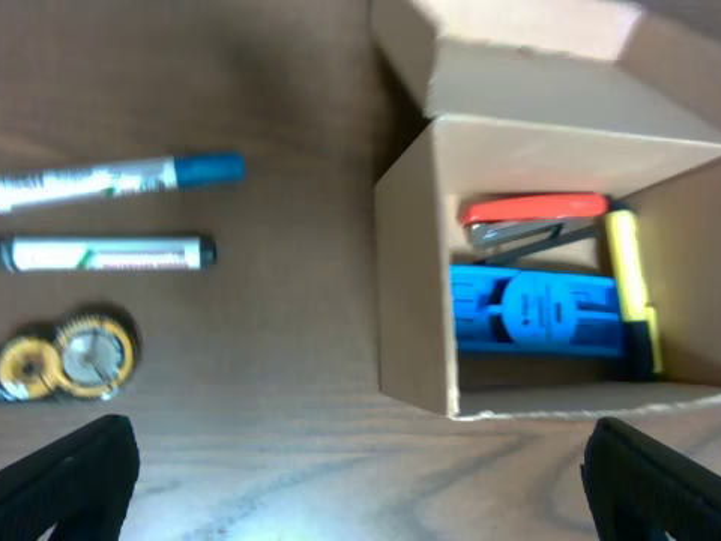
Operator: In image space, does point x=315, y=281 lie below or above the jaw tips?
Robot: above
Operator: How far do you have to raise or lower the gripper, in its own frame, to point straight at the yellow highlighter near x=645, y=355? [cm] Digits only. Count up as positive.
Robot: -11.2
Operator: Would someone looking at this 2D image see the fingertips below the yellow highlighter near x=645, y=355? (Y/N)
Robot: Y
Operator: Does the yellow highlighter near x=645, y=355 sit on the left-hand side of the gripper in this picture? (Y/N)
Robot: N
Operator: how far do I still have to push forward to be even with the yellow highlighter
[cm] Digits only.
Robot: 18.5
